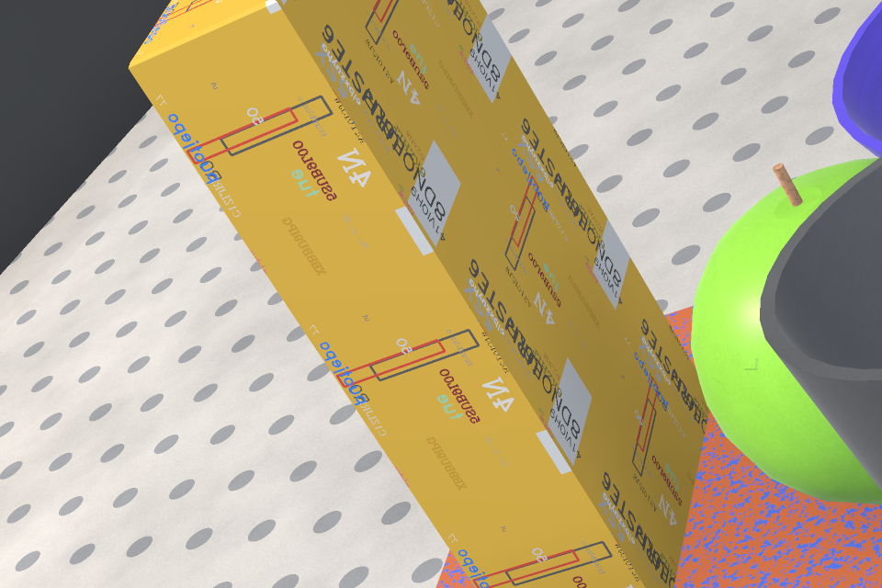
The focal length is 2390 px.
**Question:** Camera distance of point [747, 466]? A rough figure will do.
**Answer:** Around 60 centimetres.

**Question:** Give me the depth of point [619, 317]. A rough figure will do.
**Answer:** I'd say 59 centimetres.

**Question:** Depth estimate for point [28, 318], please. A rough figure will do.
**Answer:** Point [28, 318] sits about 96 centimetres away.

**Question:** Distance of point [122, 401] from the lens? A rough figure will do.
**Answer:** 84 centimetres or so.

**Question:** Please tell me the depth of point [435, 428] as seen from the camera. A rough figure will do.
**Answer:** 54 centimetres or so.

